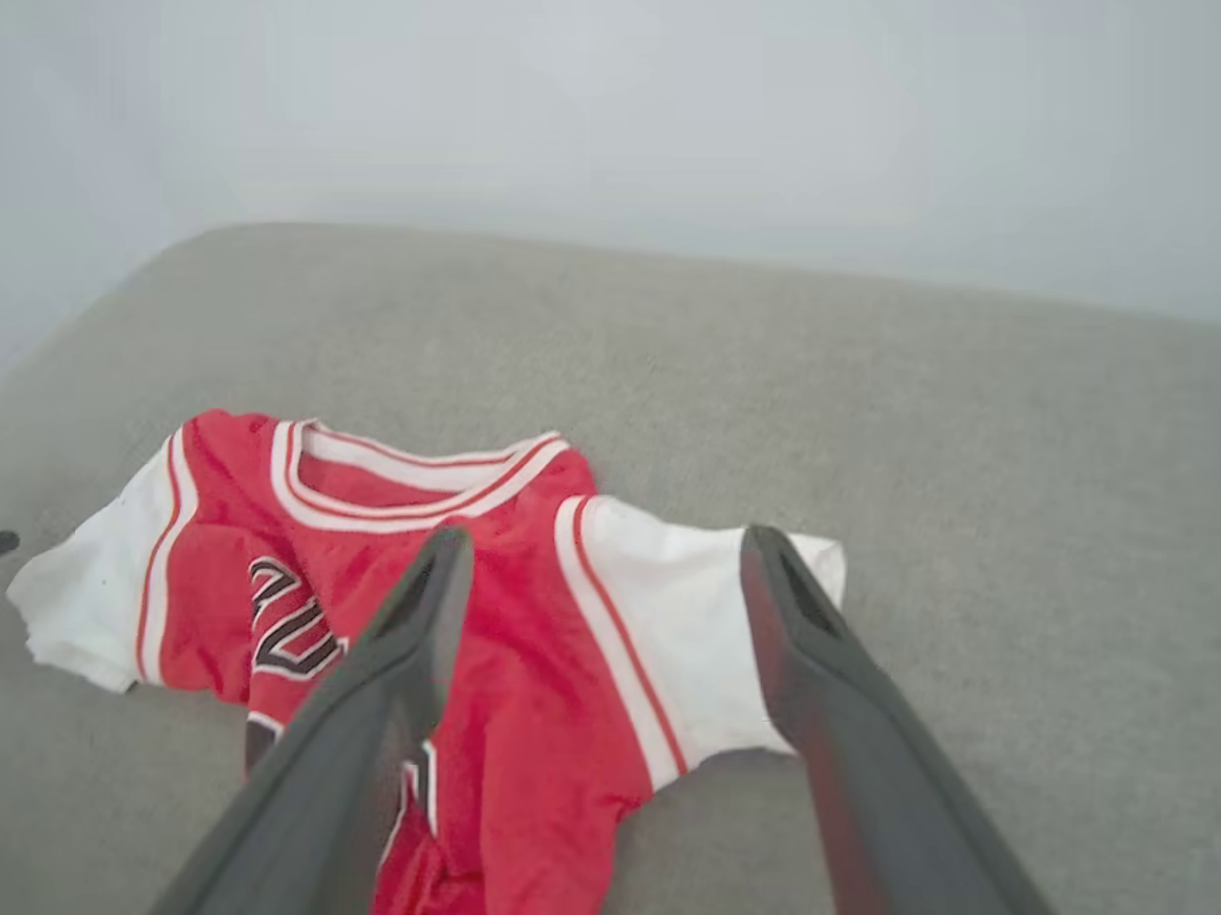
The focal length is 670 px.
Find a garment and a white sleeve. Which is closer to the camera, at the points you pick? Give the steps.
Garment: at (211, 590), depth ≈ 29.9 cm
White sleeve: at (652, 570), depth ≈ 25.4 cm
Compare the depths: 25.4 < 29.9
Answer: white sleeve
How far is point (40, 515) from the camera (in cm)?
39.4
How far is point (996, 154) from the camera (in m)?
0.447
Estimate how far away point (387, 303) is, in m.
0.465
